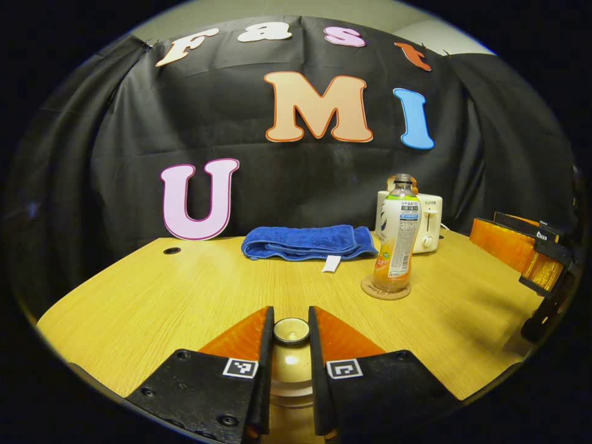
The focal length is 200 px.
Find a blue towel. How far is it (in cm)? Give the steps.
Position in the image: (297, 244)
Edge pixels: (241, 244), (372, 241)
Size in pixels = √((372 − 241)² + (244 − 241)²) = 131 px
Actual size ≈ 34.0 cm
Distance from the camera = focal length × actual size / size in pixels = 200 × 34.0 / 131 = 51.9 cm
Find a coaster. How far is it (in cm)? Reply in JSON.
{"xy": [382, 295], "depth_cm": 27.2}
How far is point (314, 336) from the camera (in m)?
0.101
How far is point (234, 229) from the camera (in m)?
0.659
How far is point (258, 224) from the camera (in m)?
0.659
